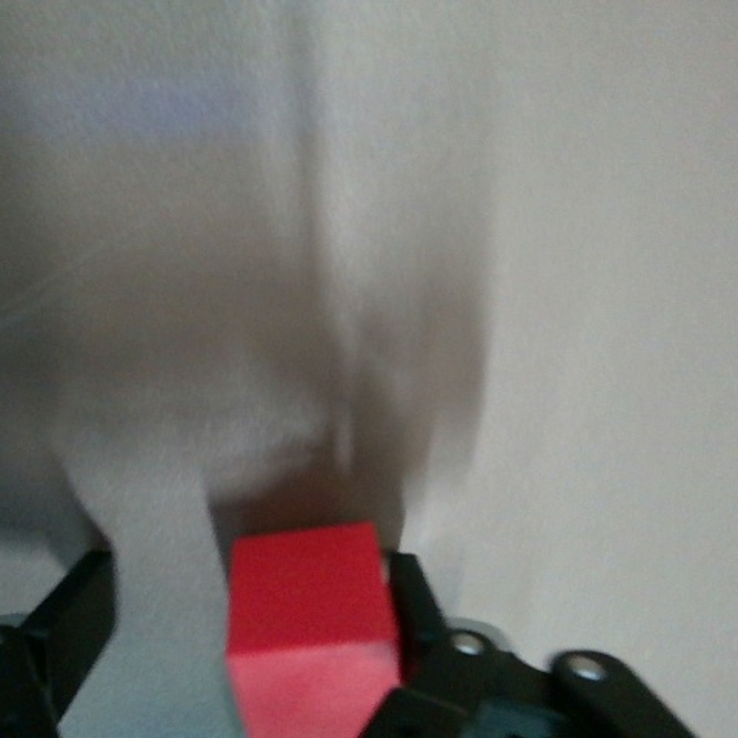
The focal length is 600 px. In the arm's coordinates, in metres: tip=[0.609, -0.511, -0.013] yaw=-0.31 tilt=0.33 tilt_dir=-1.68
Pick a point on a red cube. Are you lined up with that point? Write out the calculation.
Red cube: pixel (311, 618)
Where the gripper would land: (250, 600)
Offset right in the image ≈ 0.013 m
Offset up in the image ≈ 0.028 m (measured parallel to the ground, though from here the point appears below the landing spot)
Image right, in the arm's axes = (cos(yaw), sin(yaw)) = (cos(-0.31), sin(-0.31)) = (0.952, -0.305)
Image up, in the arm's axes = (-sin(yaw), cos(yaw)) = (0.305, 0.952)
Move = offset right × image right + offset up × image up = 0.013 × (0.952, -0.305) + 0.028 × (0.305, 0.952) = (0.021, 0.023) m
Target = tip + move = (0.609, -0.511) + (0.021, 0.023) = (0.630, -0.488) m
Length of the move = √(0.021² + 0.023²) = 0.031 m
Lined up (within 0.02 m)? 0.031 ≥ 0.02, so no
